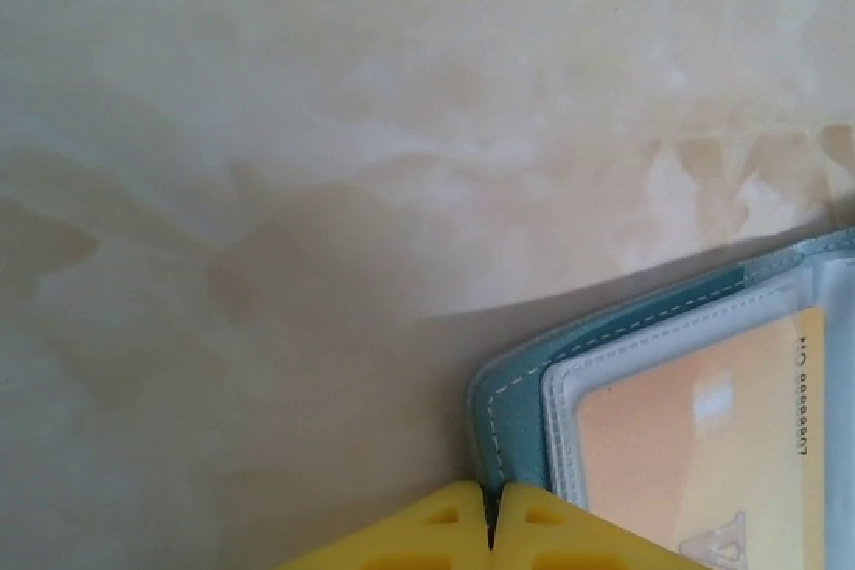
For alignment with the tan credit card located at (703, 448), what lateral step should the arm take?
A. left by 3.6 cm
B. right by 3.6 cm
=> B
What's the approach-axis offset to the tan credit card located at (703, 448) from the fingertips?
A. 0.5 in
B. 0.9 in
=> A
